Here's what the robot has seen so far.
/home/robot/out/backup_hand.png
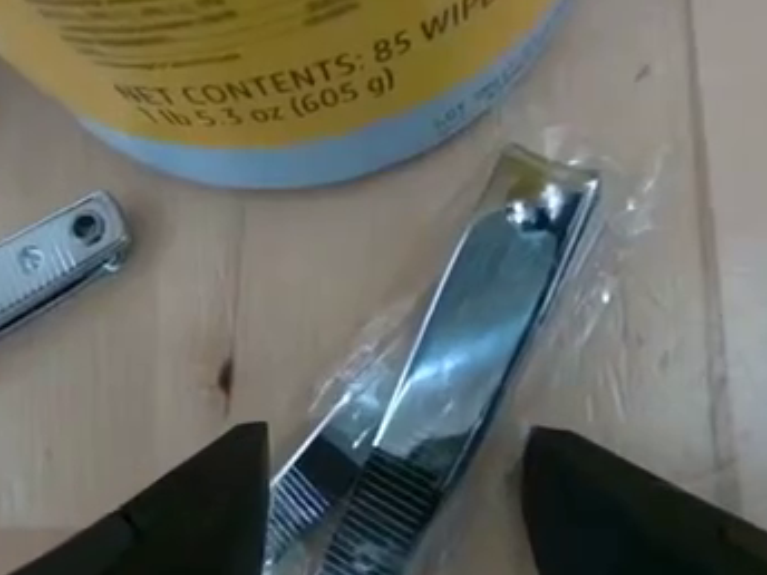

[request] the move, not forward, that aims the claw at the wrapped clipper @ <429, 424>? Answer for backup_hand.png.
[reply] 0.3 centimeters to the right, then 0.9 centimeters up
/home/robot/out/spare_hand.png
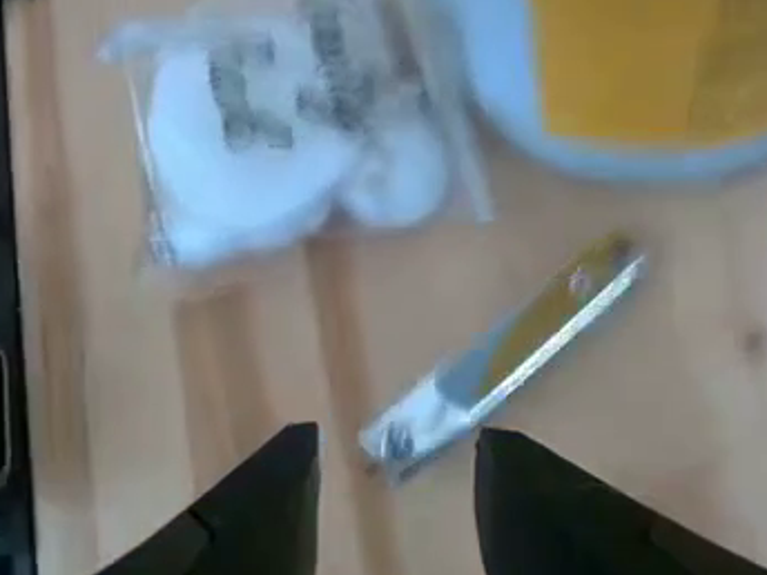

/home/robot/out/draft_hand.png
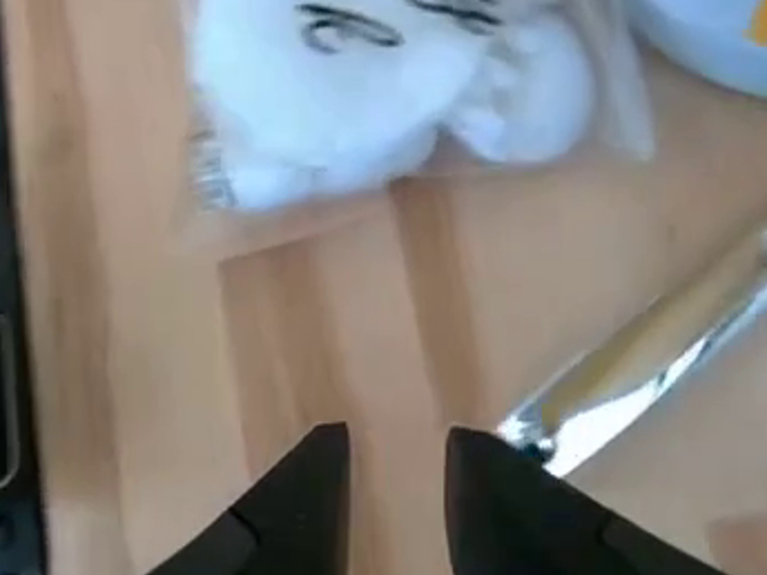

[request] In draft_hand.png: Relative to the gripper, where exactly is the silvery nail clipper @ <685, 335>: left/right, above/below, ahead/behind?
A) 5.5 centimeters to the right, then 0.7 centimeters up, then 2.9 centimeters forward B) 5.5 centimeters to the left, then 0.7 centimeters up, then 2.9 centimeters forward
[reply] A) 5.5 centimeters to the right, then 0.7 centimeters up, then 2.9 centimeters forward
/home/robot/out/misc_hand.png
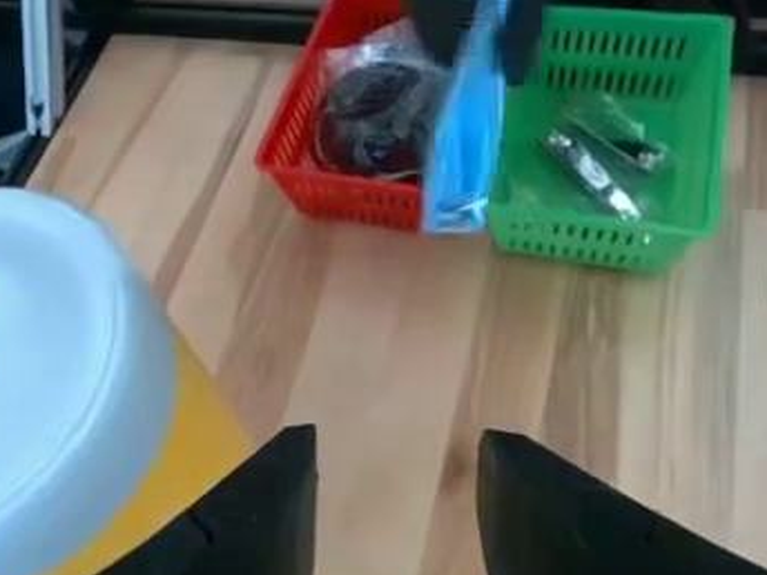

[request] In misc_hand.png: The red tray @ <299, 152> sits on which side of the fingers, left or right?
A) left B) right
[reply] A) left
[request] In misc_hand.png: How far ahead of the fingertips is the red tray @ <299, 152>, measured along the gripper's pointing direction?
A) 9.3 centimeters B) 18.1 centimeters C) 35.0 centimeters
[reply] C) 35.0 centimeters
